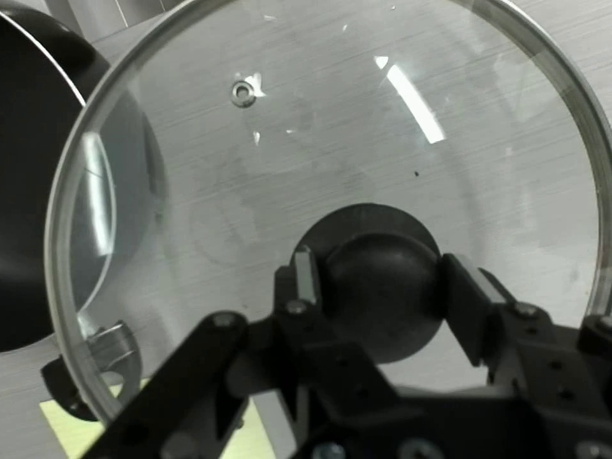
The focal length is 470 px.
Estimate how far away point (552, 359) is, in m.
0.099
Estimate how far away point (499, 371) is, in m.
0.122
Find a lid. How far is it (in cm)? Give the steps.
Pixel: (284, 110)
Edges: (47, 231), (603, 116)
Size in pixels = sqrt((603 - 47)**2 + (231 - 116)**2) = 568 px
Real size ~ 24.0 cm
Depth = focal length * real size / size in pixels = 470 * 24.0 / 568 = 19.9 cm
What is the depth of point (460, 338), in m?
0.152
